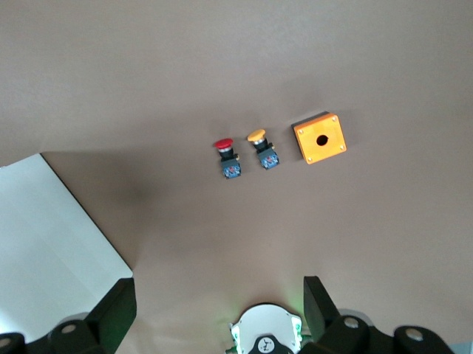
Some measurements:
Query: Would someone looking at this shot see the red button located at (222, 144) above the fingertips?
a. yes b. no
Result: a
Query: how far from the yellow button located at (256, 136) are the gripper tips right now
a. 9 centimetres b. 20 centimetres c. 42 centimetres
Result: c
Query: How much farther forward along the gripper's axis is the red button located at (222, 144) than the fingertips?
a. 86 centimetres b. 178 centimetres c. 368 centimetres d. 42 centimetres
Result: d
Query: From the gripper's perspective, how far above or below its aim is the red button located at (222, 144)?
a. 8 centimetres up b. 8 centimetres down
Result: a
